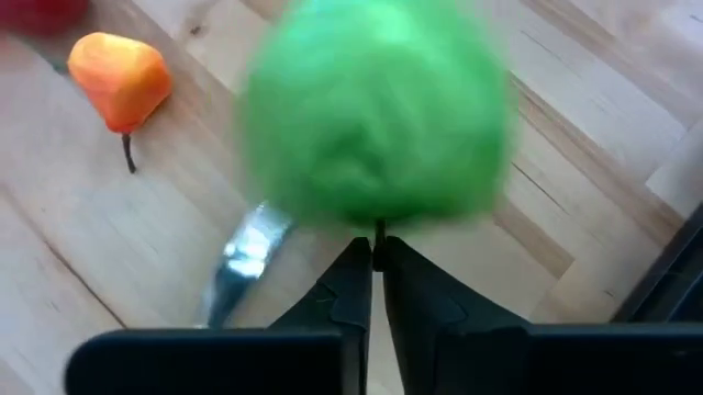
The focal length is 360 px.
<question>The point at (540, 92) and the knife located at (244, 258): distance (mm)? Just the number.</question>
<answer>140</answer>
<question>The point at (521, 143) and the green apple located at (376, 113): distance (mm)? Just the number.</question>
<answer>80</answer>
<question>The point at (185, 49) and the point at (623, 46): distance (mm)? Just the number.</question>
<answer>188</answer>
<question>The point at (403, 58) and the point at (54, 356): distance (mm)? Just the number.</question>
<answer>167</answer>
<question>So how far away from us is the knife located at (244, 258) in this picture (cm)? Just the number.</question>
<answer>13.9</answer>
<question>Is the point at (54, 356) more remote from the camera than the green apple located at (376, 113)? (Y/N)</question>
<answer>Y</answer>
